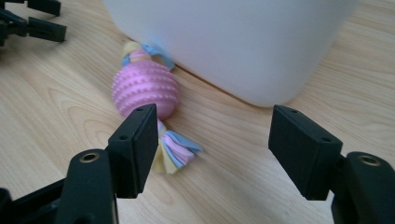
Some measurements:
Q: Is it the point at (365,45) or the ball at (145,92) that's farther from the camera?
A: the point at (365,45)
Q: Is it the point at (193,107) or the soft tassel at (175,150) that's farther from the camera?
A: the point at (193,107)
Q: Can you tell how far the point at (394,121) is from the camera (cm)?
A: about 17.5cm
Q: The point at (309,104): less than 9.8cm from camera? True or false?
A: false
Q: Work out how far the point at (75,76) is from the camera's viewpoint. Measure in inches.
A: about 9.6in
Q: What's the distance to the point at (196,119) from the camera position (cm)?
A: about 19.7cm
